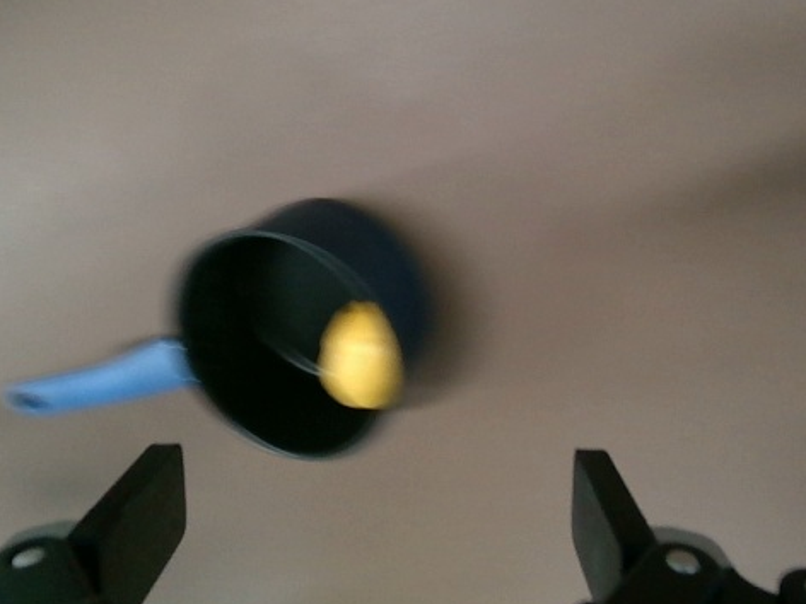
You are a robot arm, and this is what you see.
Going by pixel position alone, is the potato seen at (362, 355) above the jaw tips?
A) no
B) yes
B
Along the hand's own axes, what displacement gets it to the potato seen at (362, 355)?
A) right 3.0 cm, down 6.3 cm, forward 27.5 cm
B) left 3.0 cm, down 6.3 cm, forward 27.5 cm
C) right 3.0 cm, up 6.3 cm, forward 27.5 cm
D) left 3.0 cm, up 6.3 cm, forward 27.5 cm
B
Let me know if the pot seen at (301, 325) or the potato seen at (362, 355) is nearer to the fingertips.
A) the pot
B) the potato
B
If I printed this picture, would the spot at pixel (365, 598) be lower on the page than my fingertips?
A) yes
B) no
A
